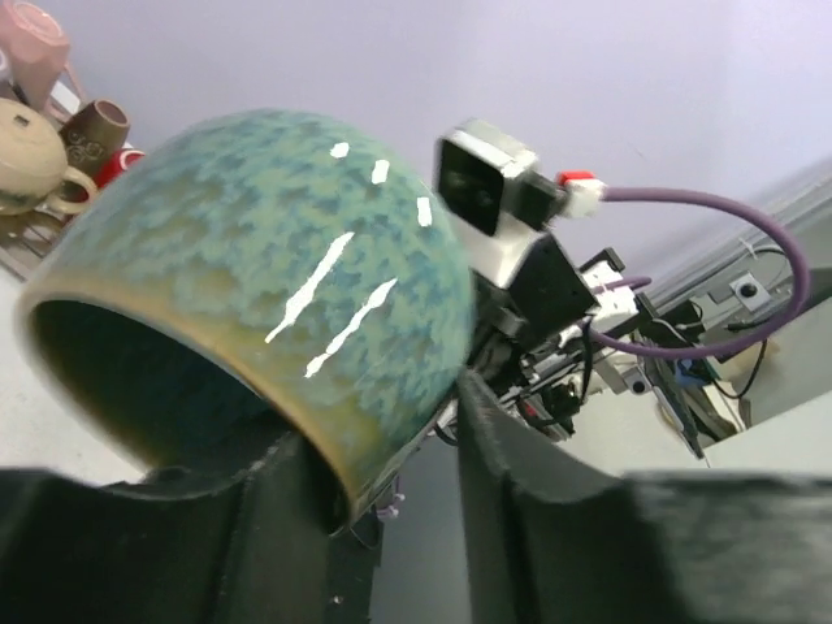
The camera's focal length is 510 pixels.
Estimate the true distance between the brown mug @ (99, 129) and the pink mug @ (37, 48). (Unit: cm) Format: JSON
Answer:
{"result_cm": 9.2}
